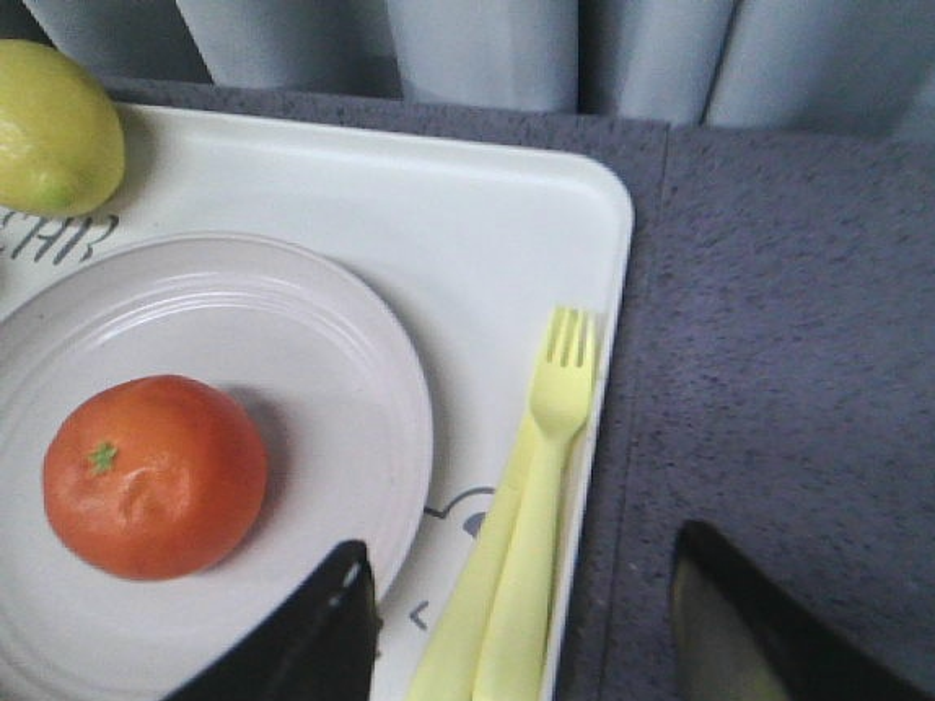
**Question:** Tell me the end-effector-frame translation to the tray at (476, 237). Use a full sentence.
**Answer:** 2.3 centimetres to the left, 0.2 centimetres up and 26.0 centimetres forward to get there.

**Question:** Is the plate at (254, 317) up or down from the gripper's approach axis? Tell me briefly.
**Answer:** Move the gripper down.

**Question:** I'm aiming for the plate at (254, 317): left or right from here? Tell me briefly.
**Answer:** Left, no doubt.

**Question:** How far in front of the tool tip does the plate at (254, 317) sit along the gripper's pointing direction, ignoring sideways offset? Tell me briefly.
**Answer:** Something like 23.6 centimetres.

